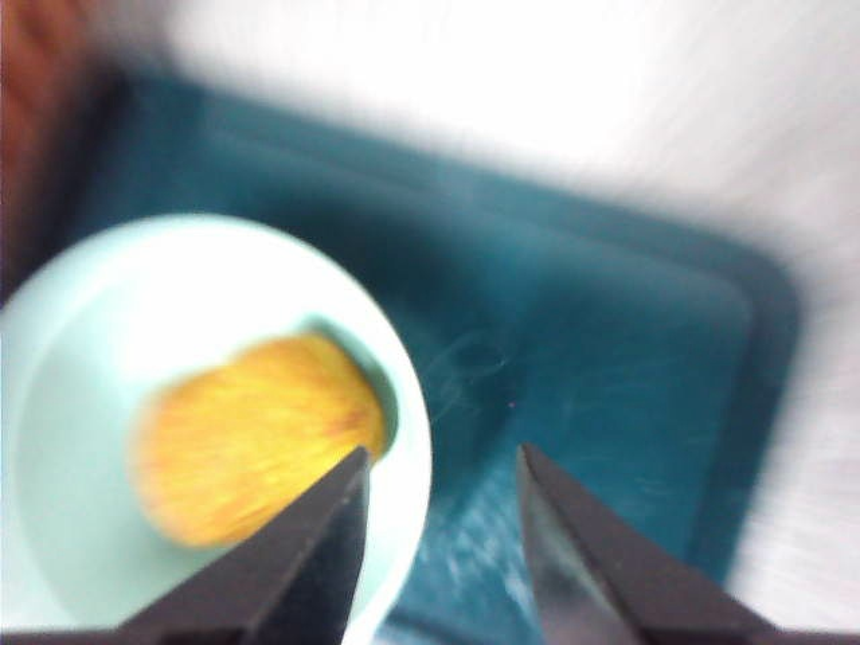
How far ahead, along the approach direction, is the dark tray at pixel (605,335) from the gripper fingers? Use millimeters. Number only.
76
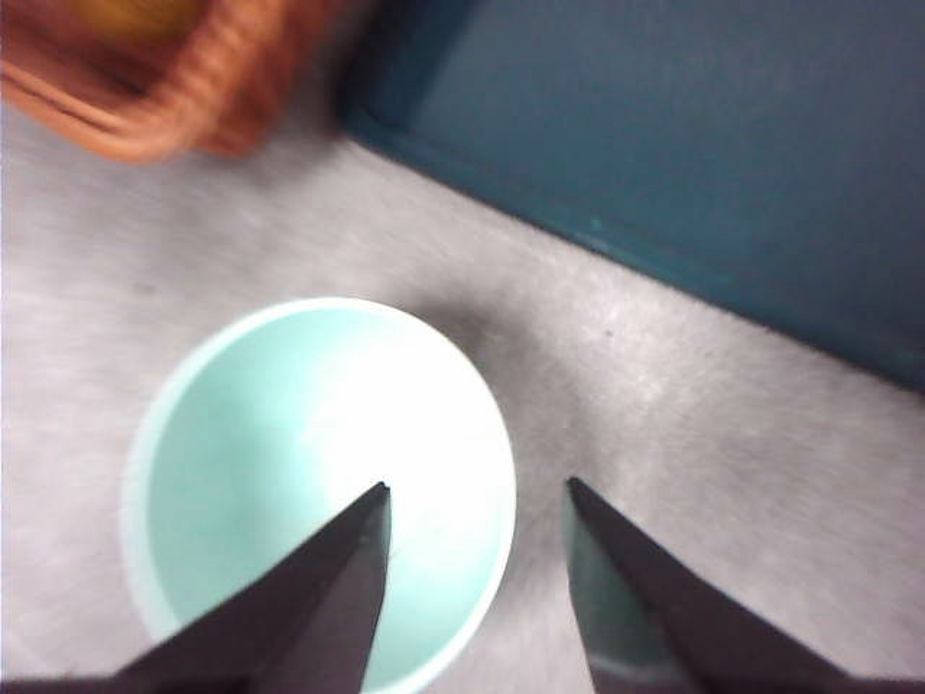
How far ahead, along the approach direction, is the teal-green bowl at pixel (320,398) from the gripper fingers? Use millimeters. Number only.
113
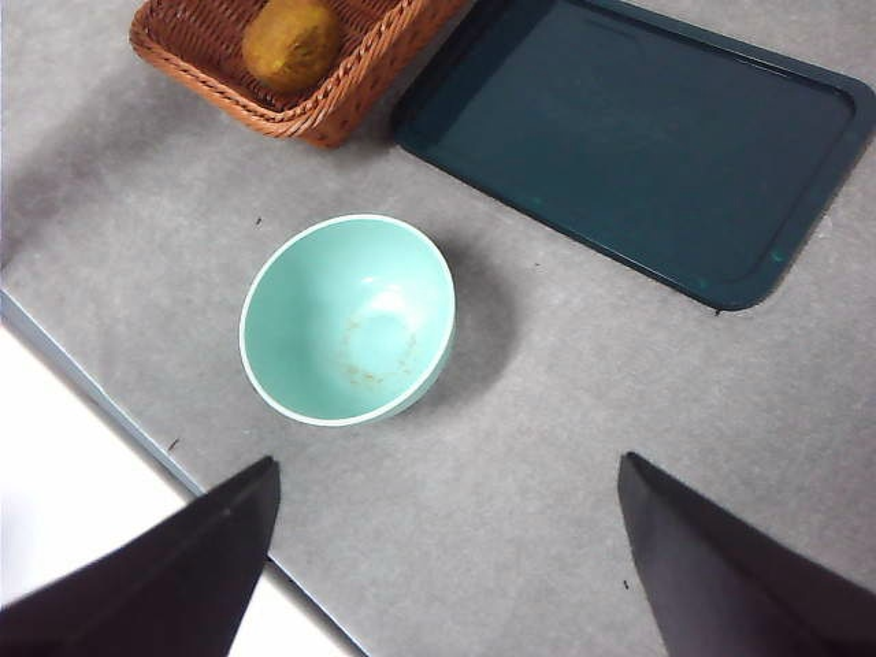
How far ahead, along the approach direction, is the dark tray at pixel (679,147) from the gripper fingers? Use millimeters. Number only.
284
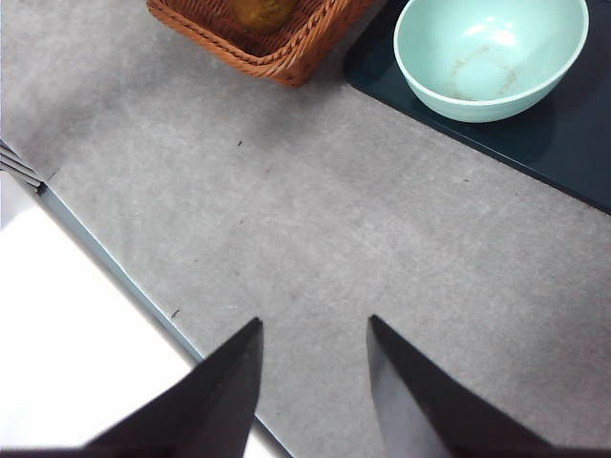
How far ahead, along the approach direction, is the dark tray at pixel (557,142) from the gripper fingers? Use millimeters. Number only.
201
